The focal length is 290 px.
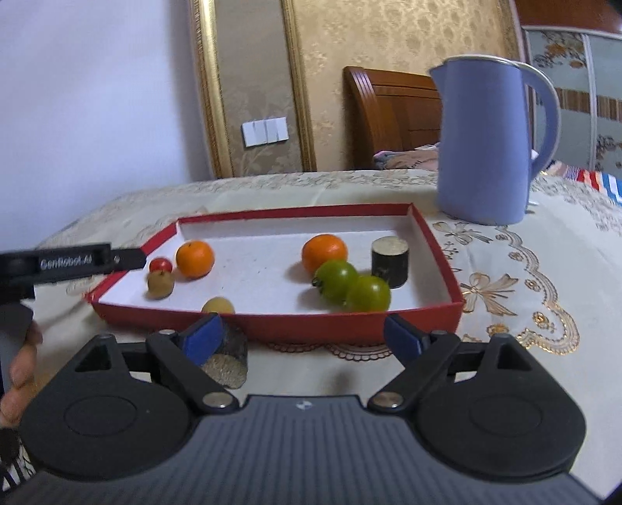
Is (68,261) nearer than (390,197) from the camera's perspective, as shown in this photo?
Yes

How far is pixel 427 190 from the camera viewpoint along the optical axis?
47.8 centimetres

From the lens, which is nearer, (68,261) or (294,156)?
(68,261)

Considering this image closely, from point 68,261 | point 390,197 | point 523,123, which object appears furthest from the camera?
point 390,197

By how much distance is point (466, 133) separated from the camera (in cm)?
32.0

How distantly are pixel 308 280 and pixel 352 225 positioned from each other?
0.11 meters

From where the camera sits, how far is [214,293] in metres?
0.27

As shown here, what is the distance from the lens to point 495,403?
47mm

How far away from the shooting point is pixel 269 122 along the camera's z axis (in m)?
1.01

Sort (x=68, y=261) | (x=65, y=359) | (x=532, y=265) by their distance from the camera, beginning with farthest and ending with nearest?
(x=532, y=265) → (x=65, y=359) → (x=68, y=261)

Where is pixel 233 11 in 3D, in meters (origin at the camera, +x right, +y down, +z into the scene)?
(-0.262, -0.881, 0.788)

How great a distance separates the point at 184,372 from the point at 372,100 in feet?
4.30

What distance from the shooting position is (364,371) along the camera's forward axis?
0.17m

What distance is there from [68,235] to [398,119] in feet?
4.44

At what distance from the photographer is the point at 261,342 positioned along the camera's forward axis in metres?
0.21

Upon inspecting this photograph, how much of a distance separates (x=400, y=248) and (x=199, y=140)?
3.234 feet

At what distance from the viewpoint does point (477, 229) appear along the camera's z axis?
0.32 meters

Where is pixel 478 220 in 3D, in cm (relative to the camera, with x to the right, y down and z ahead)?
(23.8, -3.7, 34.2)

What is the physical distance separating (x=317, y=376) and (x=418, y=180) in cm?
47.9

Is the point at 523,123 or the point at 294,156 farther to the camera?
the point at 294,156

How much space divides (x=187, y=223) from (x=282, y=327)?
10.05 inches

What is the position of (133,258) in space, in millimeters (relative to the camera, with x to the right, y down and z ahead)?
(-127, 9, 190)

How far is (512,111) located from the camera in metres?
0.28
